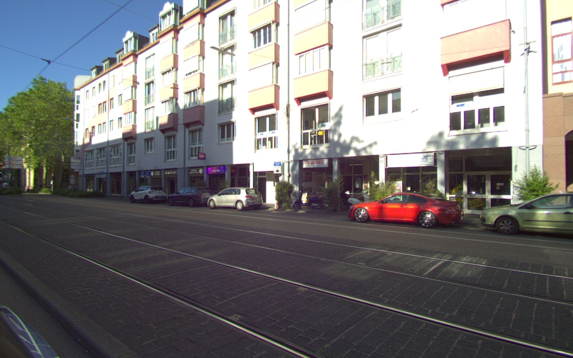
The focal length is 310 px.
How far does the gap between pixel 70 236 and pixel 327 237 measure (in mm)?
9284

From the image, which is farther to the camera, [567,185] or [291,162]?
[291,162]

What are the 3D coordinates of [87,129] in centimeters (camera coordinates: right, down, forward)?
(-2860, -690, 4427)

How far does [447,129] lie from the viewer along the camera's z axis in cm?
1455

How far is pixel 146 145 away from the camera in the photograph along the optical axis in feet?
108

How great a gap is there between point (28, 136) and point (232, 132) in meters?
49.4

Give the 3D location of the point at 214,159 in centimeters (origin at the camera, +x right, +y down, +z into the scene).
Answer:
(-585, -157, 2535)

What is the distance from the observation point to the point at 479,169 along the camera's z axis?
22.5 meters

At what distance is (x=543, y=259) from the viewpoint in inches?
317

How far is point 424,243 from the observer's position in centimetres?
1062

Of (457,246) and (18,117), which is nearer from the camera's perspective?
(457,246)

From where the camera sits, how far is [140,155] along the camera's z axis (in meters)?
33.7

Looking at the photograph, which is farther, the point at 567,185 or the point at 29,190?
the point at 29,190

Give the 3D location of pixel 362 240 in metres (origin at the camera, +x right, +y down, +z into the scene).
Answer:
(2.64, 2.08, 11.10)

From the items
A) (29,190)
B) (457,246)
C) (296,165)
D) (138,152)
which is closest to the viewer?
(457,246)

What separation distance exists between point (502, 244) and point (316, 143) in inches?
469

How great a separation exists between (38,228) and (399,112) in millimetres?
19704

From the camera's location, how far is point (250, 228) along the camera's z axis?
47.9 ft

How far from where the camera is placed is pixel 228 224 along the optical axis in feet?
55.2

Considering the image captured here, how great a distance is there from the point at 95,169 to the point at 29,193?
3581 centimetres

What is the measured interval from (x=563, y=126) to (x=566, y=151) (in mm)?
903

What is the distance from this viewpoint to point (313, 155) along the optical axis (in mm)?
19366

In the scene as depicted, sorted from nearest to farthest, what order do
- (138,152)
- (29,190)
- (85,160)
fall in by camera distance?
(138,152) → (85,160) → (29,190)
